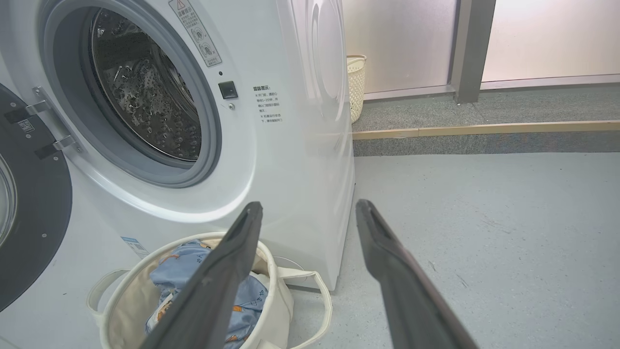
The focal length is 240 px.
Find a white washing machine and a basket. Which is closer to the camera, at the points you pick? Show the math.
White washing machine: pixel (153, 103), depth ≈ 56.6 cm
Basket: pixel (356, 59), depth ≈ 90.9 cm
Compare the depths: 56.6 < 90.9
Answer: white washing machine
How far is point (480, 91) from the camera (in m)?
1.039
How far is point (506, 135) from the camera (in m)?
0.832
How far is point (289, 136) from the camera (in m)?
0.322
